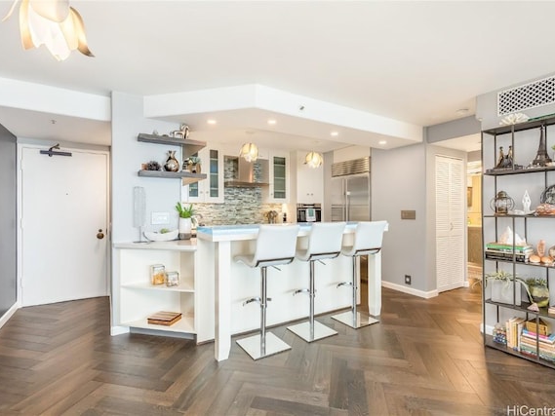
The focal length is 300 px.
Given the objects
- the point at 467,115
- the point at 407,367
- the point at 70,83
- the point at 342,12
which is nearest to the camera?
the point at 342,12

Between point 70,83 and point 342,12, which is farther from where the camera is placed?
point 70,83

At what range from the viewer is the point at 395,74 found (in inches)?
103

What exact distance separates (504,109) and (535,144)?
1.43ft

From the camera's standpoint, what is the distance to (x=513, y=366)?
2.36 metres

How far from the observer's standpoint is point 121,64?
2.43 metres

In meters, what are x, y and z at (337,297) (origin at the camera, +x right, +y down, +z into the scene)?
(0.73, 1.09, 3.63)

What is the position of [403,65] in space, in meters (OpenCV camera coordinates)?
(1.03, -1.17, 2.46)

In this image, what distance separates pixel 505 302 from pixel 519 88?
6.40ft

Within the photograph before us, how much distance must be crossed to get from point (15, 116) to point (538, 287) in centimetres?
505

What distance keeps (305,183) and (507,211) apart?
11.4 ft

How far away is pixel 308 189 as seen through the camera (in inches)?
228

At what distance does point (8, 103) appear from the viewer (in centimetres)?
267

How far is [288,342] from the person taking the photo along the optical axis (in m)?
2.76

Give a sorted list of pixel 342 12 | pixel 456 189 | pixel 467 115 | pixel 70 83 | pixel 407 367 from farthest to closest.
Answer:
pixel 456 189, pixel 467 115, pixel 70 83, pixel 407 367, pixel 342 12

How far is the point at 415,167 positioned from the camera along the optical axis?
4.28 m

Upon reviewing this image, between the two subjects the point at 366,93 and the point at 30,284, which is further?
the point at 30,284

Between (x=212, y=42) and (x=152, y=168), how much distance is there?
1471mm

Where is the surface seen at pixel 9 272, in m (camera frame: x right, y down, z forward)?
(-3.09, 0.74, 3.41)

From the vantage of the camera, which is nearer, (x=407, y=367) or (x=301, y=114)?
(x=407, y=367)

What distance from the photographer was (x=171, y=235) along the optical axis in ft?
10.2

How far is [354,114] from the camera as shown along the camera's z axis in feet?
11.6

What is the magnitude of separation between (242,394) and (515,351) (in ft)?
7.63
